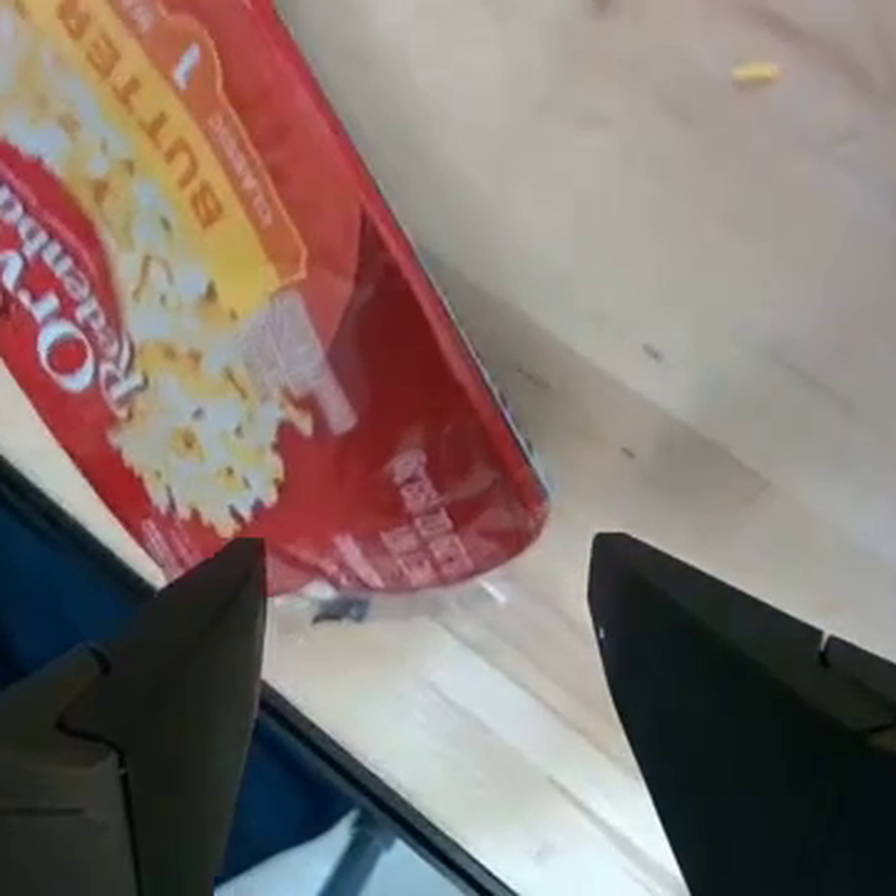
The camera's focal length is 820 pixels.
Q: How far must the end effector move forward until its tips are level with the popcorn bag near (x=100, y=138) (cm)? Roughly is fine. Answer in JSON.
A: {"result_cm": 3}
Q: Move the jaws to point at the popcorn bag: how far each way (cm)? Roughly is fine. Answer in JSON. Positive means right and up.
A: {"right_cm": -5, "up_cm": 6}
